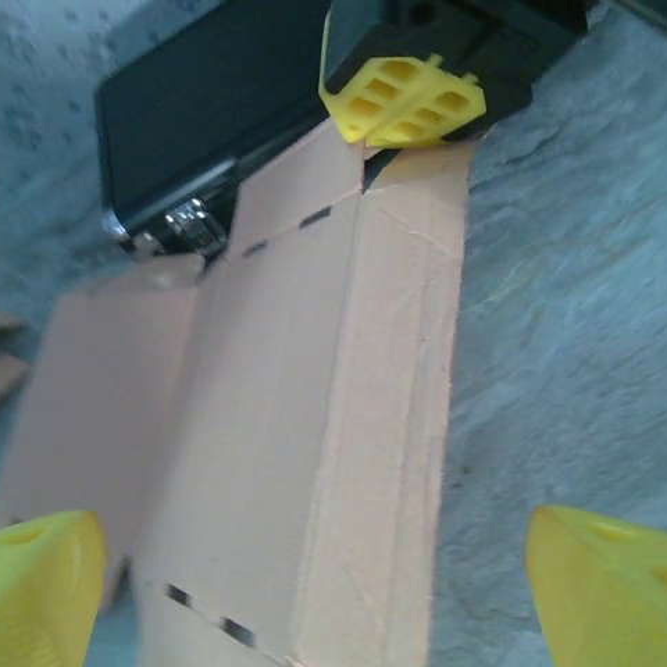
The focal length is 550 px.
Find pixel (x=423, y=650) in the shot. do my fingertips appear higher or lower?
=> higher
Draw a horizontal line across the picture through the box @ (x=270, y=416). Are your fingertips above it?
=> no
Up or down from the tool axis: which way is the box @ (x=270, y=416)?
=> down
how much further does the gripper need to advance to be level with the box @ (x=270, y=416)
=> approximately 3.2 inches
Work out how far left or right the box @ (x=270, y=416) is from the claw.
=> left: 0.5 inches
